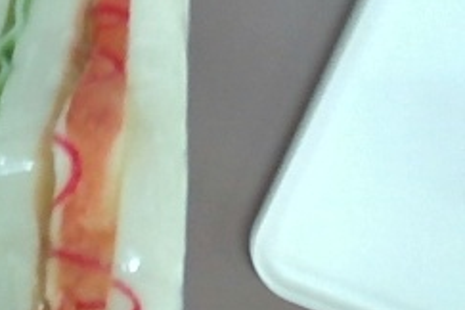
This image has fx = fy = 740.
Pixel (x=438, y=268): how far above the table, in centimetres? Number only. 0.0
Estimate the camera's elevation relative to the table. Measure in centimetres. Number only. 40.2
